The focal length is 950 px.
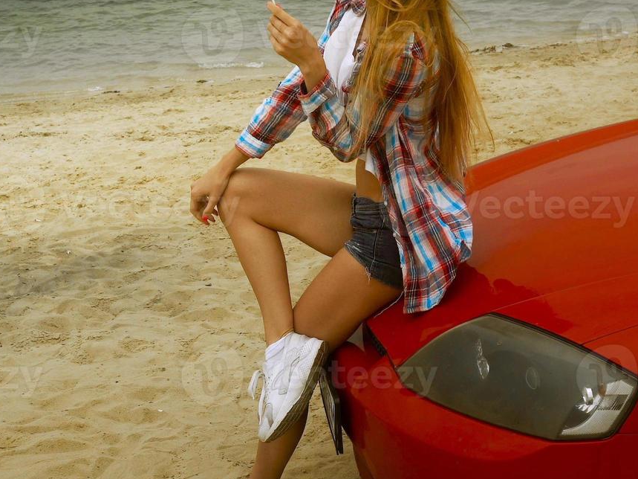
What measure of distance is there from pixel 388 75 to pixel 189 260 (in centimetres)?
301

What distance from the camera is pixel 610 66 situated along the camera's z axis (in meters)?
9.63

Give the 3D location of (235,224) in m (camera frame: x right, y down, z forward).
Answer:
(-0.26, -0.04, 2.95)

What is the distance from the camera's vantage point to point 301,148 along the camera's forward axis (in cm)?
743

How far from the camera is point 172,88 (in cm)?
1107

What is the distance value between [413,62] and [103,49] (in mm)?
12115

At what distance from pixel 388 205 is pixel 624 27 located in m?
11.2

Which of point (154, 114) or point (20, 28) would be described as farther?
point (20, 28)

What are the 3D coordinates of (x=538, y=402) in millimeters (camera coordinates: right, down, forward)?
(484, 359, 2075)

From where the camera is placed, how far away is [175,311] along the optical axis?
4684 millimetres

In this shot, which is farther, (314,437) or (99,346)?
(99,346)

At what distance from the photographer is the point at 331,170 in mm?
6858

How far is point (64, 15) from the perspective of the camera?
16312 mm

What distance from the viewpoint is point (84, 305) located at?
4796 mm

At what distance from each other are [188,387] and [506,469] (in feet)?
7.14

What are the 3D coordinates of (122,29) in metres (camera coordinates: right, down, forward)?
(-3.10, -3.31, 15.11)

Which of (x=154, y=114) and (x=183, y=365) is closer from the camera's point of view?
(x=183, y=365)

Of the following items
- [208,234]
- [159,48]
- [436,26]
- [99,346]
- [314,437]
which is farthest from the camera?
[159,48]

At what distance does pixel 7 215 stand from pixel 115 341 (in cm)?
219

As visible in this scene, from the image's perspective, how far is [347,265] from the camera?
8.82 ft

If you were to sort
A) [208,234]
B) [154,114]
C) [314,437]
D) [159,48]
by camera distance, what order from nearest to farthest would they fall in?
[314,437] → [208,234] → [154,114] → [159,48]

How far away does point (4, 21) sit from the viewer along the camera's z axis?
54.1 ft

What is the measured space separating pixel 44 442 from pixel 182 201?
2.83 m
